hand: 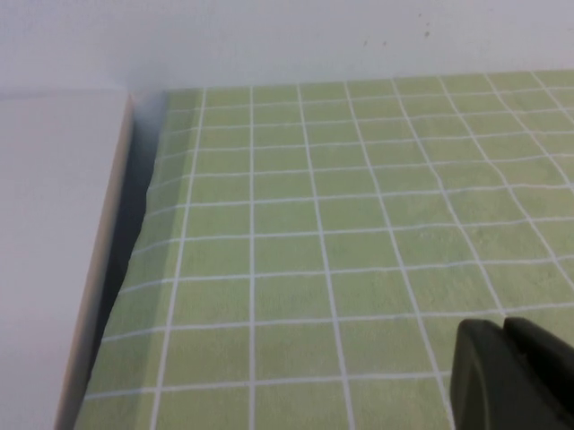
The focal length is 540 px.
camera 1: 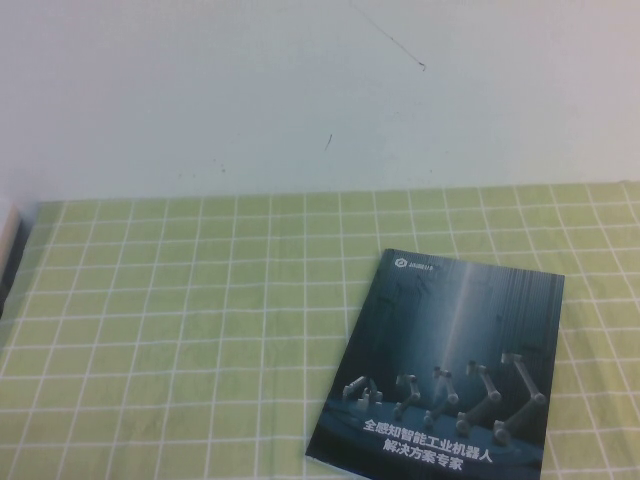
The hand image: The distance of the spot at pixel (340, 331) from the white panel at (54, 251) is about 214 millimeters.
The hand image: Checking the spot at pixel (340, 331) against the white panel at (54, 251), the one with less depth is the spot at pixel (340, 331).
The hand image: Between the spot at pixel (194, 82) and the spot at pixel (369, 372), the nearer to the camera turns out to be the spot at pixel (369, 372).
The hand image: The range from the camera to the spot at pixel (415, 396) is 294 millimeters.
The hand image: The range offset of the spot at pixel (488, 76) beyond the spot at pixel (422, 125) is 85 millimeters.
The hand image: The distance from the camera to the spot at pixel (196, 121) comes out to 541 millimeters.
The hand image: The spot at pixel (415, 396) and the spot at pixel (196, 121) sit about 352 millimeters from each other.
